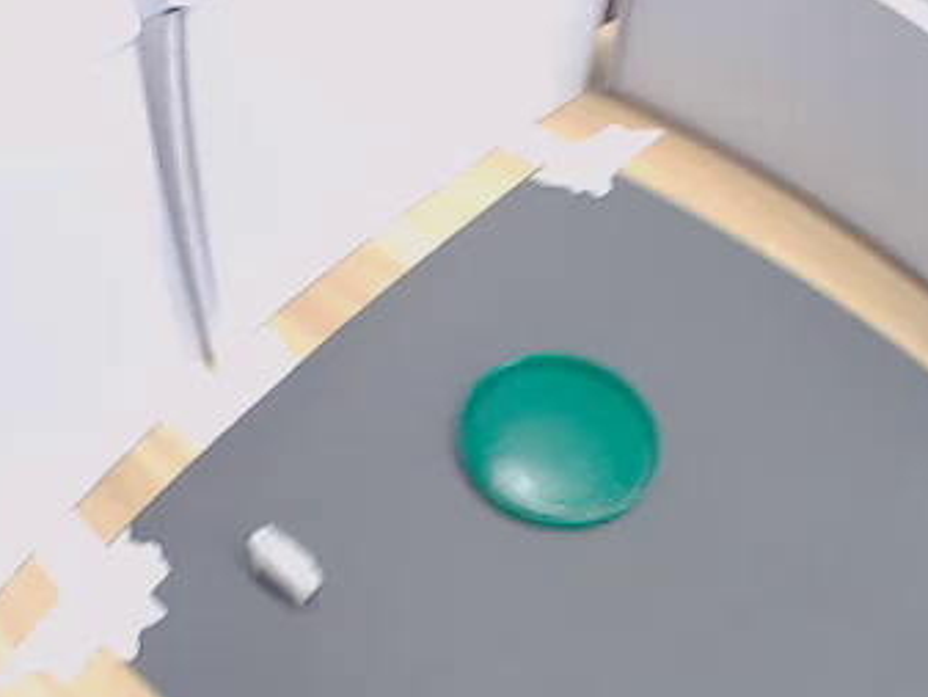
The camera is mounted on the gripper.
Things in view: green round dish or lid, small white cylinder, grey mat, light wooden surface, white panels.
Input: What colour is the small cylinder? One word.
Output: White
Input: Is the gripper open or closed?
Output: It can't be determined, as no gripper fingers are clearly visible.
Input: 40 mm: is the lid at (563, 442) wider than that? Yes or no?
Output: Yes
Input: Could you check which is nearer to the camera, the object at (285, 566) or the lid at (563, 442)?
Output: I'd say the object at (285, 566).
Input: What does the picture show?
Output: A round green dish or lid and a small white cylinder lie on a grey mat over a light wooden surface, with pale panels around it.
